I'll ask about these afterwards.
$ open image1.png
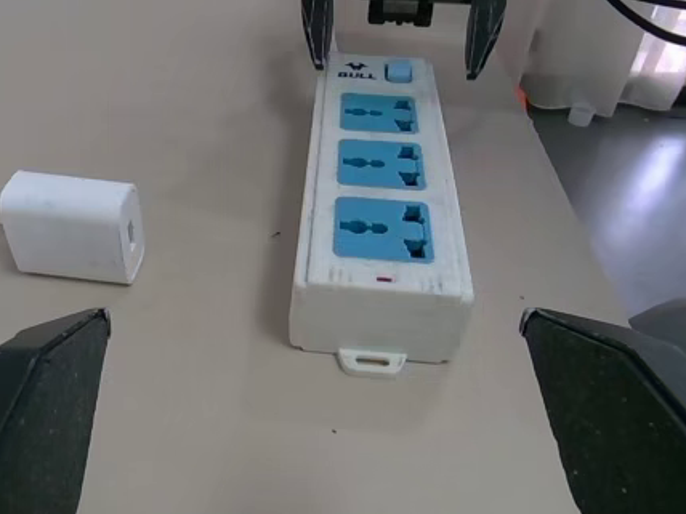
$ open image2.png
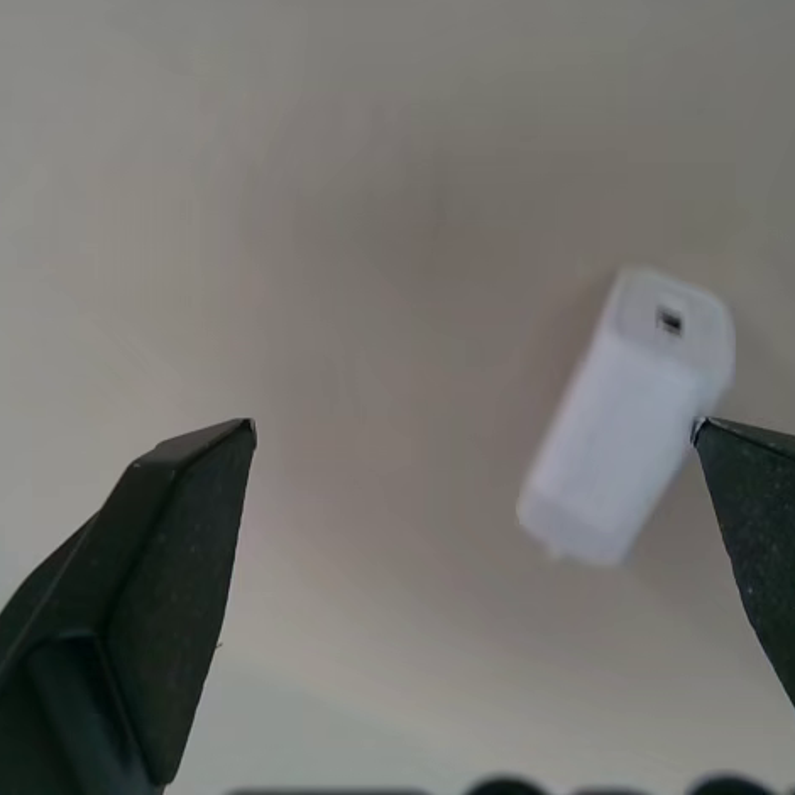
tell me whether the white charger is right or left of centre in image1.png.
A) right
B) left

B) left

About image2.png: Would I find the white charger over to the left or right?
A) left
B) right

B) right

